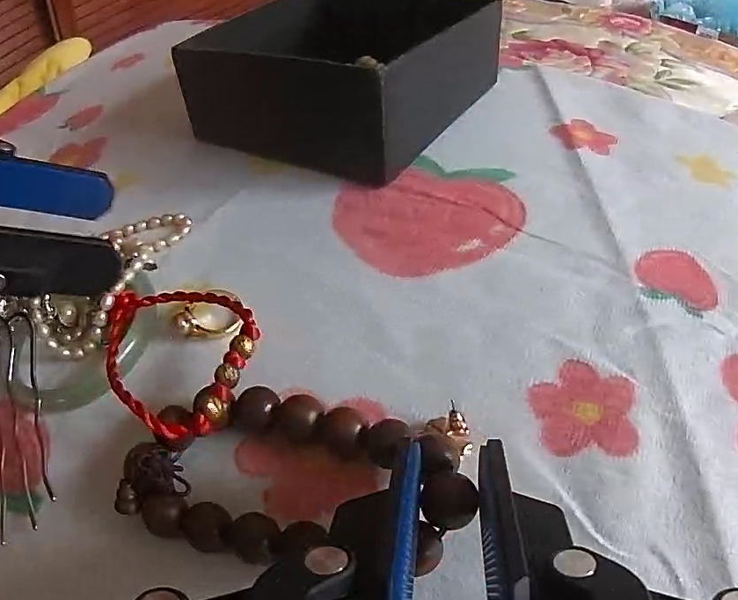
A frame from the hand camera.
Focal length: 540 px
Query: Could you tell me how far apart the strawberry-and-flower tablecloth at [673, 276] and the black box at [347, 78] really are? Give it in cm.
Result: 14.9
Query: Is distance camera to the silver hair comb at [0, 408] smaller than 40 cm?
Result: yes
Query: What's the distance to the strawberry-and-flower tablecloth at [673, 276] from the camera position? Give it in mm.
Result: 185
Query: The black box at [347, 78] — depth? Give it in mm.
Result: 202
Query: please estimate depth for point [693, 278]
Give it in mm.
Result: 184
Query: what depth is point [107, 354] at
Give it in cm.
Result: 16.8
